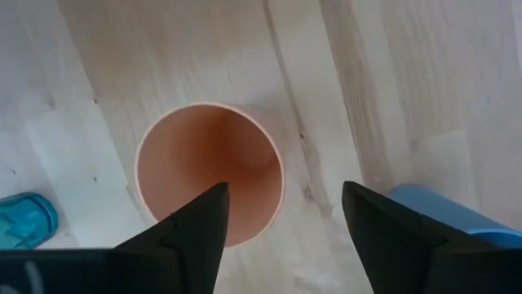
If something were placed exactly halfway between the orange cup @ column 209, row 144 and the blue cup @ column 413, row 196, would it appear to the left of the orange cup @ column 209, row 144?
no
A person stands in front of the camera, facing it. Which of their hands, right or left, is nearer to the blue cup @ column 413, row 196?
left
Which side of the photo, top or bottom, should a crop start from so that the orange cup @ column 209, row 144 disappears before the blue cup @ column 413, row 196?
top
